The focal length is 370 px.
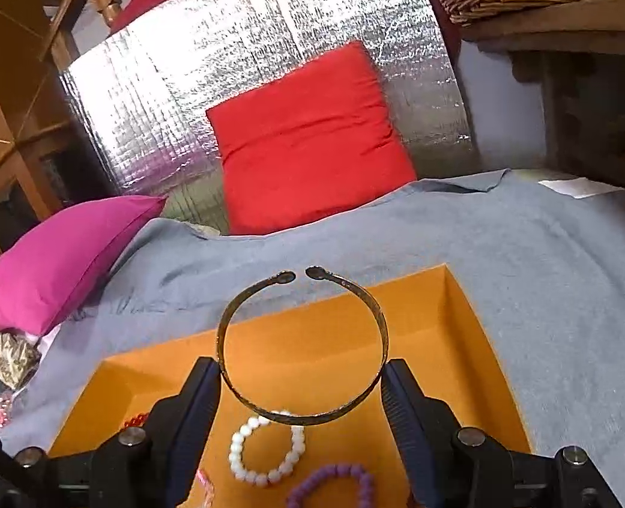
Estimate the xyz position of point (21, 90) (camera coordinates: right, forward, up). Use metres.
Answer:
(-0.827, 0.738, 0.486)

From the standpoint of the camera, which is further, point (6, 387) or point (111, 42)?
point (111, 42)

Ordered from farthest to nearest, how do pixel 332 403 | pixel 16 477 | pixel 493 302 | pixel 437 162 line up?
pixel 437 162, pixel 493 302, pixel 332 403, pixel 16 477

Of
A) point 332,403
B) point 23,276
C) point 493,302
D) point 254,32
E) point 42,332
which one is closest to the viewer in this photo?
point 332,403

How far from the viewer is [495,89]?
79.0 cm

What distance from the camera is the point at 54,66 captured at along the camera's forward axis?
2.786 ft

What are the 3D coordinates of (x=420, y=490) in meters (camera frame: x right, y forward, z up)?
(0.026, 0.072, -0.056)

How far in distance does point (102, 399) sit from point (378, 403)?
0.28 meters

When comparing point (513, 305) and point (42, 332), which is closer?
point (513, 305)

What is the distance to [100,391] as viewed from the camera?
0.32 metres

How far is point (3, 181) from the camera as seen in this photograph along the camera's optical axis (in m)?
0.75

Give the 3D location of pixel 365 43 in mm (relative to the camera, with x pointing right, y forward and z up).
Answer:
(129, 754, 491)

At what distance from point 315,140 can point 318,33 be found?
285 millimetres

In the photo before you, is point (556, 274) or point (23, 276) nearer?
point (556, 274)

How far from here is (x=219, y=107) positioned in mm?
837

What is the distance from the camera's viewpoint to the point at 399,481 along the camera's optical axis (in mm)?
193

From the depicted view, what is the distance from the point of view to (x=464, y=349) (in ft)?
0.85

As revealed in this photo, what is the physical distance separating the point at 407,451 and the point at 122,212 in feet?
2.26

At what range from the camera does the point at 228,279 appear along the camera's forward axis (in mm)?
537

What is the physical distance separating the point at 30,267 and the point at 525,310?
688mm

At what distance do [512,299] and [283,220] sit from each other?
0.49 m

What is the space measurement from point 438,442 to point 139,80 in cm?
102.3

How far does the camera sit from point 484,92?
79.8 centimetres
